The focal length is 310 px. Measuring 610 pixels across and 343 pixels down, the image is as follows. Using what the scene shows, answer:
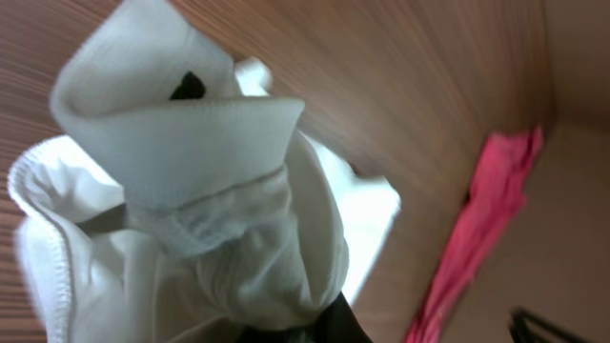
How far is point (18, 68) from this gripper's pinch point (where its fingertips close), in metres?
0.175

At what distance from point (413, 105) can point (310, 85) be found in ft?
0.562

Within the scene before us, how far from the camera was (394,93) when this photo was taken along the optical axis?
0.350 meters

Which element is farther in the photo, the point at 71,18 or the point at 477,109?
the point at 477,109

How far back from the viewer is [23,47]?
0.150 meters

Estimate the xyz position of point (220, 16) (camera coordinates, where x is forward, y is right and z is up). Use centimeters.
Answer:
(20.3, -5.6, 10.3)

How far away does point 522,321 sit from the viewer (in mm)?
354

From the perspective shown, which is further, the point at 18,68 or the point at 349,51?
the point at 349,51

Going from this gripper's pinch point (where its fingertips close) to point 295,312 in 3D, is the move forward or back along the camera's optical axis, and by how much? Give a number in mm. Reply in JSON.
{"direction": "back", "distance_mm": 27}

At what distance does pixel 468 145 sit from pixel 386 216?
0.230m

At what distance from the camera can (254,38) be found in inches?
8.78

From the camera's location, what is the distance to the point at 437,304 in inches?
28.05

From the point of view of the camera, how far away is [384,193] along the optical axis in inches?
15.60

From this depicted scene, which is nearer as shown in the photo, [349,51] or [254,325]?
[254,325]

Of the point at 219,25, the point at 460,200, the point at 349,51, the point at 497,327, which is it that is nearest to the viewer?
the point at 219,25

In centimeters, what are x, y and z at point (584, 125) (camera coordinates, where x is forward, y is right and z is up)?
(80.9, 73.8, 12.5)

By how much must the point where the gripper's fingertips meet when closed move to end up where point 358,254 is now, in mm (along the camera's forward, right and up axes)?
(328, 74, -79)

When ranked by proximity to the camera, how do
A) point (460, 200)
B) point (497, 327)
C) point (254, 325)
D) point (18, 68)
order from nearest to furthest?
point (254, 325), point (18, 68), point (460, 200), point (497, 327)

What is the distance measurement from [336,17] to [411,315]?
644 mm

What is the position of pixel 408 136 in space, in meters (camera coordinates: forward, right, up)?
(0.402, 0.134, 0.046)

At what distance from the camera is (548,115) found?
0.793 metres

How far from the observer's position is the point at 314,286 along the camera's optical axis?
7.5 cm

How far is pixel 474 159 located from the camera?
578mm

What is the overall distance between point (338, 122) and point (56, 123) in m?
0.222

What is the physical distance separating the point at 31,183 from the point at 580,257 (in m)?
0.984

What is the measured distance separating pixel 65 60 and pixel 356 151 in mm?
263

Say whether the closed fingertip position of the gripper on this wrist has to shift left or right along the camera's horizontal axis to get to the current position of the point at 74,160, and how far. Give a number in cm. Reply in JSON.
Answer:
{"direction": "left", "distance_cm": 12.5}
